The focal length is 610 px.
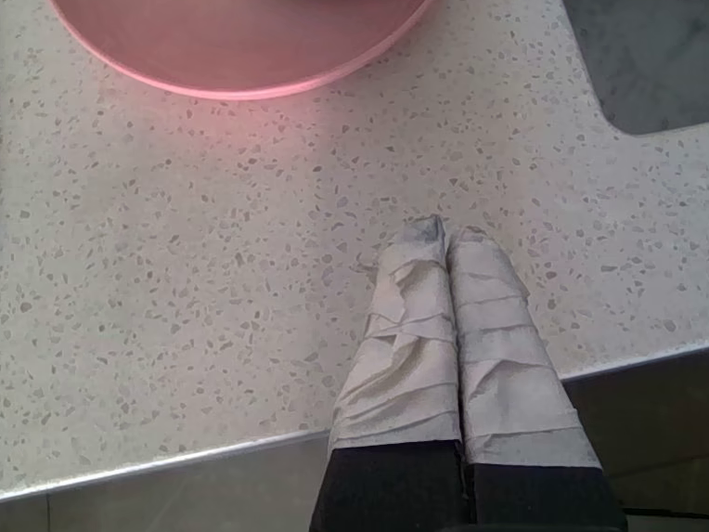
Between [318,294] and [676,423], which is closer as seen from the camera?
[318,294]

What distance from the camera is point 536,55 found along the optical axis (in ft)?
0.976

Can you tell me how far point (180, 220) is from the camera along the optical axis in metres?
0.283

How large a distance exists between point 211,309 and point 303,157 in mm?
83

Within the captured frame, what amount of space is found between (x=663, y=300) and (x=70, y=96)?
0.298 metres

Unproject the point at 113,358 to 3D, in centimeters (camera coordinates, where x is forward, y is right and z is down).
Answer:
(26.7, -10.4, 4.0)

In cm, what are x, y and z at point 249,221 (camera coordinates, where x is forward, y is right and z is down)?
(28.1, -4.8, -2.1)

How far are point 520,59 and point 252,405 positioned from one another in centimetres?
20.8

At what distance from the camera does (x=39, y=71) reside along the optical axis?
31.0 cm

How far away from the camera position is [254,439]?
10.04 inches

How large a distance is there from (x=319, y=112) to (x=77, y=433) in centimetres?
18.0

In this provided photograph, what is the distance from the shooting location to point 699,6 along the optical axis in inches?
11.92

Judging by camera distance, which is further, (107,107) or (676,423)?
(676,423)

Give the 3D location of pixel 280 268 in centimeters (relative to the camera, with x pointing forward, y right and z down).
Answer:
(27.4, -3.3, 0.1)

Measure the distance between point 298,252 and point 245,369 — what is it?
0.057 meters

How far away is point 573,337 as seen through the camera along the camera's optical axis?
0.846 ft

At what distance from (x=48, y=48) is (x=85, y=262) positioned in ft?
0.391

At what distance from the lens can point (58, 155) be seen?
295 mm

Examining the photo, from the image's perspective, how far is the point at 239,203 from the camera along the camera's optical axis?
0.284 m

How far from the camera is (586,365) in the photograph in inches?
9.94
